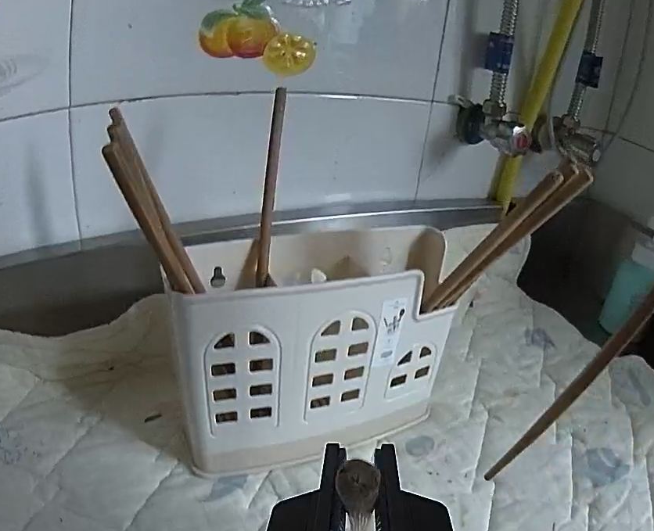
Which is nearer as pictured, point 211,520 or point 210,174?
point 211,520

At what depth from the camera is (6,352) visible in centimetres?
31.7

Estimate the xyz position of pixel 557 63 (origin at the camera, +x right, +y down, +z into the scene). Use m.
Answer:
(0.243, -0.229, 0.452)

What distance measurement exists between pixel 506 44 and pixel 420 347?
311 millimetres

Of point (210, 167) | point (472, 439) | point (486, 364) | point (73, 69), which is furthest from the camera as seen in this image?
point (486, 364)

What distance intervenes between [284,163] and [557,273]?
44.0cm

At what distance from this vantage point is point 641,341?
51.0 centimetres

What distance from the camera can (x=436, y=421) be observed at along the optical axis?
36.2cm

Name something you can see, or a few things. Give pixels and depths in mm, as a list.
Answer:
- teal bottle (629, 293): 500 mm
- wooden chopstick (357, 494): 102 mm
- cream utensil holder (316, 360): 283 mm

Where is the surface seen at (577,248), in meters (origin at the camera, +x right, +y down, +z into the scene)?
(0.363, -0.035, 0.638)

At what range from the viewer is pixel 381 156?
0.462m

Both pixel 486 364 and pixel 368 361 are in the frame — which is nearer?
pixel 368 361

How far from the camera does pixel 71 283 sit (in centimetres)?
34.4

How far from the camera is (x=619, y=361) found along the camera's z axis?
433mm

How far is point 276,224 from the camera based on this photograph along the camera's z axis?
0.418 m

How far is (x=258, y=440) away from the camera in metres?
0.297

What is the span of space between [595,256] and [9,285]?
2.293 ft

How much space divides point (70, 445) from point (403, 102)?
411 mm
